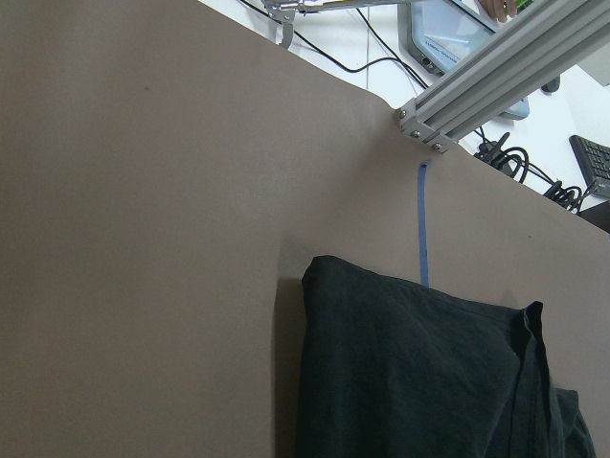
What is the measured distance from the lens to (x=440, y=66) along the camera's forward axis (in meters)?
0.759

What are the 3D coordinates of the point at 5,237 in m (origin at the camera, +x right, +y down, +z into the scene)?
(-0.166, 0.005, 0.246)

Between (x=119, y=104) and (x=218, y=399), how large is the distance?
0.211 meters

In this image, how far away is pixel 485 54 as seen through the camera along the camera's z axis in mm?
403

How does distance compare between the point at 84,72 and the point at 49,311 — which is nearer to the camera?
the point at 49,311

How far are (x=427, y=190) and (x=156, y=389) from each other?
331 millimetres

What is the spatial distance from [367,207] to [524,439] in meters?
0.253

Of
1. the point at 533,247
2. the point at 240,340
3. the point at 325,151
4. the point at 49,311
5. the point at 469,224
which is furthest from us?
the point at 533,247

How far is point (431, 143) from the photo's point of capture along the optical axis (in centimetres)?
48.7

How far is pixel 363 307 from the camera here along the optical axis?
0.344 metres

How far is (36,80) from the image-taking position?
28.9 cm

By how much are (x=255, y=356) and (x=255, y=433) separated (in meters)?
0.047

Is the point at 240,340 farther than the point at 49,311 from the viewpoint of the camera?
Yes

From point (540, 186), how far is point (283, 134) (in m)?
0.623

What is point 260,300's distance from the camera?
31.8cm

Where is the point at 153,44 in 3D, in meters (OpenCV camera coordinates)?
(-0.119, -0.145, 0.350)

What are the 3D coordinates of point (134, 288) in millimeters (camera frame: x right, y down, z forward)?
(-105, 37, 273)

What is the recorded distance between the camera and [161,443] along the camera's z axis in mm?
250

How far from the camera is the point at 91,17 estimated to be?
328mm

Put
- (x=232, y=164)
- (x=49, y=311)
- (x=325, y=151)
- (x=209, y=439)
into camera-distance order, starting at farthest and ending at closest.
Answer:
1. (x=325, y=151)
2. (x=232, y=164)
3. (x=209, y=439)
4. (x=49, y=311)

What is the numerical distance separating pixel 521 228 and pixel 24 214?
51.7 centimetres

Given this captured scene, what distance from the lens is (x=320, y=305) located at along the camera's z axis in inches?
12.86

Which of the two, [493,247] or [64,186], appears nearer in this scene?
[64,186]
